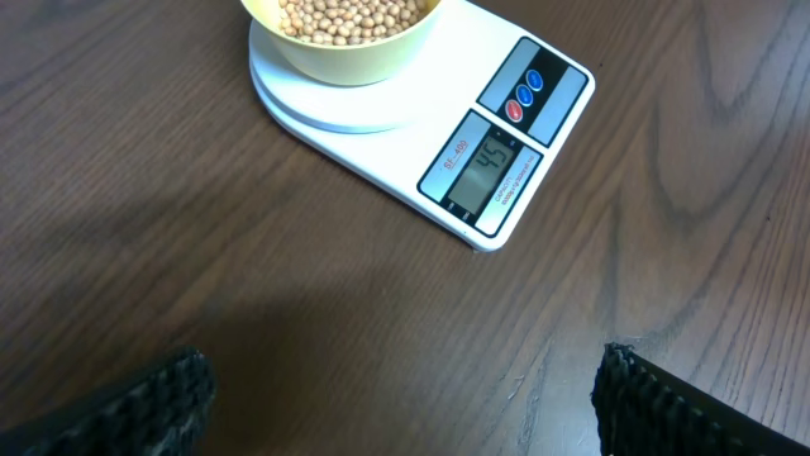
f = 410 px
(1) Horizontally, relative to the pale yellow-green bowl at (344, 65), is the display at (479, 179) left or right in the picture?
Solution: right
(2) I need the image direction: is the display up or down from the pale yellow-green bowl at (344, 65) in this shot?
Solution: down
(3) Is the display too wide relative to a 40 millimetres gripper opening? (yes/no)
Solution: no
